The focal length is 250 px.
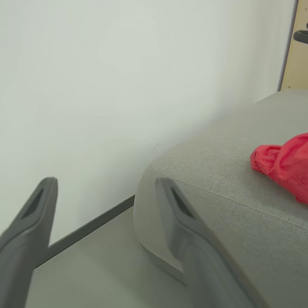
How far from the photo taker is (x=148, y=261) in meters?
0.784

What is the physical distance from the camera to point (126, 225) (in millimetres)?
934

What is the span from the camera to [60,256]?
30.34 inches

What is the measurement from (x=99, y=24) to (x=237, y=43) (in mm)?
873

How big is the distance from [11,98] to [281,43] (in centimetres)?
174.1

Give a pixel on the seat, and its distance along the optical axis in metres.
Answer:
[244,228], 0.475 metres

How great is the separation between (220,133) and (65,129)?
1.460 ft

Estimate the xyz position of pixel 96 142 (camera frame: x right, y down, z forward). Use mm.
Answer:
(-189, -40, 797)

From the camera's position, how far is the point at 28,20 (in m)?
0.546

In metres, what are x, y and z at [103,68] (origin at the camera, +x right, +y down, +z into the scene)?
(-0.154, -0.258, 0.739)

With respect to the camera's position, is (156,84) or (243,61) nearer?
(156,84)

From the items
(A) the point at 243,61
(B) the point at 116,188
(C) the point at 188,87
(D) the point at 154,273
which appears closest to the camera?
(D) the point at 154,273

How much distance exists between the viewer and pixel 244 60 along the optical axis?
1.431 meters

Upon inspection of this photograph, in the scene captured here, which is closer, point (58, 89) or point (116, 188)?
point (58, 89)

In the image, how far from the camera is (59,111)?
2.189 feet

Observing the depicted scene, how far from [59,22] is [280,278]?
728 millimetres

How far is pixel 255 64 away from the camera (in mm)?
1539

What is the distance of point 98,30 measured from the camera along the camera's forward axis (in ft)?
2.275
